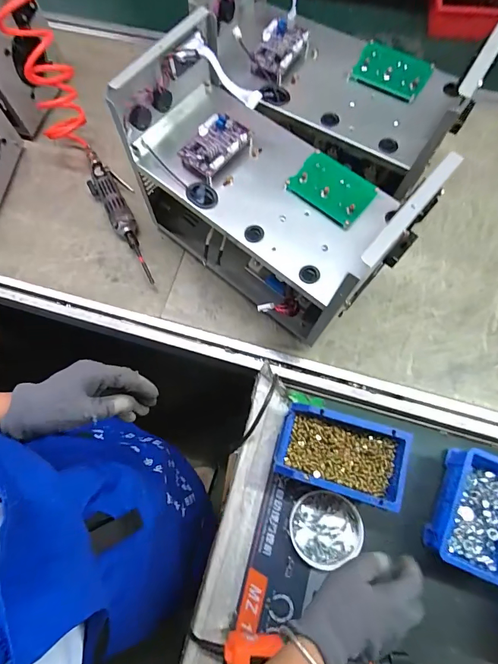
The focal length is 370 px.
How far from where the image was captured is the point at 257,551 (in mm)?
518

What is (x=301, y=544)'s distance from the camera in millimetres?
518

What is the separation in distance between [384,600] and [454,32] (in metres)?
1.006

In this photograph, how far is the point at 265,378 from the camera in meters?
0.583

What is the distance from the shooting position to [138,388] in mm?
417

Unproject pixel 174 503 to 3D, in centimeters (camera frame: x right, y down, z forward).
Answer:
(-13.3, 29.9, 61.9)

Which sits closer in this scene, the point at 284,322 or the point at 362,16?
the point at 284,322

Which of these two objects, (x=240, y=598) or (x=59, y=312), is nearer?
(x=240, y=598)

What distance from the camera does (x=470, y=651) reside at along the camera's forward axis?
1.618 feet

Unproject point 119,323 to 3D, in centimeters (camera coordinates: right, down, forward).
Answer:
(-23.3, -1.3, 63.1)

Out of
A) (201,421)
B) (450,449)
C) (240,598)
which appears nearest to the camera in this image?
(240,598)

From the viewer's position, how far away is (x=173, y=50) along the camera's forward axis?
44.4cm

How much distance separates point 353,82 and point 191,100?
0.243 m

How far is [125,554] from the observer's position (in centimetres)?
42.5

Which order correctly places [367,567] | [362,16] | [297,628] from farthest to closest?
[362,16] → [367,567] → [297,628]

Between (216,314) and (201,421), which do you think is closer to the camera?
(216,314)

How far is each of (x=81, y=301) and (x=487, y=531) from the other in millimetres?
714

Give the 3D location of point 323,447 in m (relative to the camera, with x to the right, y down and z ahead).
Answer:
(0.100, 0.164, 0.520)

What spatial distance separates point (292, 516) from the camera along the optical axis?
527 mm

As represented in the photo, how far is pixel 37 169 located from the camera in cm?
72.0

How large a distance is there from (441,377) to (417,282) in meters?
0.167

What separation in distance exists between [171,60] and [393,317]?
1.638 feet

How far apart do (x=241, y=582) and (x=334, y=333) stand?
399mm
